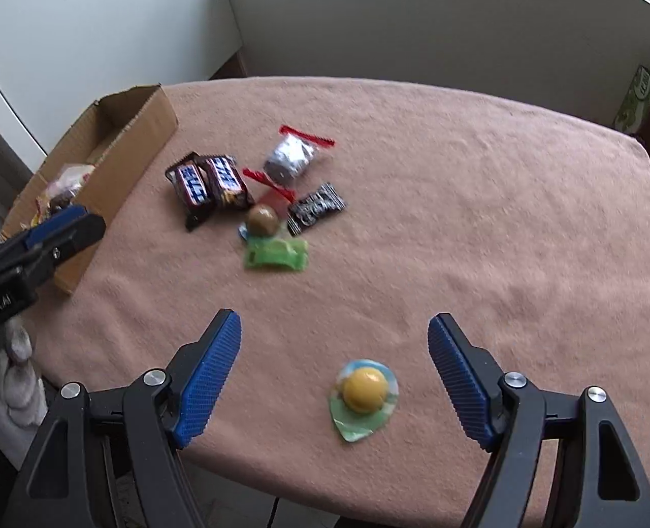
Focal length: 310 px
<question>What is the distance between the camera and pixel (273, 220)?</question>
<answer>Somewhere near 24.0 cm.</answer>
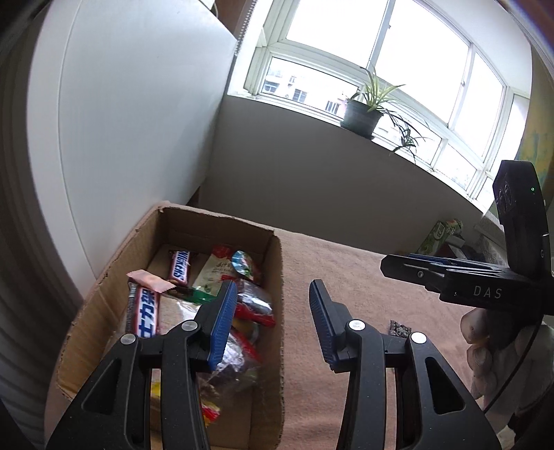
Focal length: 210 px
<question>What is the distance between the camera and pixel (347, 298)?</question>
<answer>Somewhere near 30.0 cm.</answer>
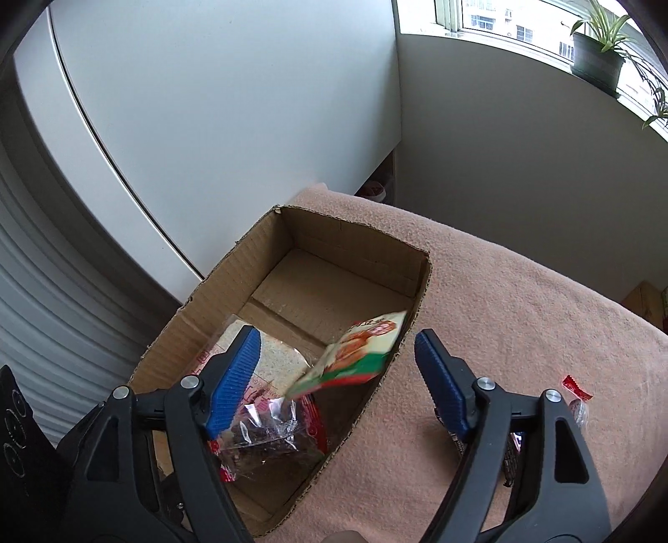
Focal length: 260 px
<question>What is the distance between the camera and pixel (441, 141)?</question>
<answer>Somewhere near 58.3 cm.</answer>
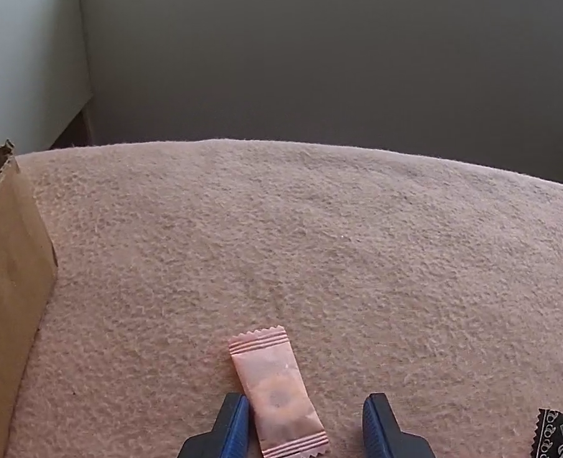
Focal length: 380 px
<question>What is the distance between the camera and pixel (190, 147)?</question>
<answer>Somewhere near 22.7 cm.</answer>
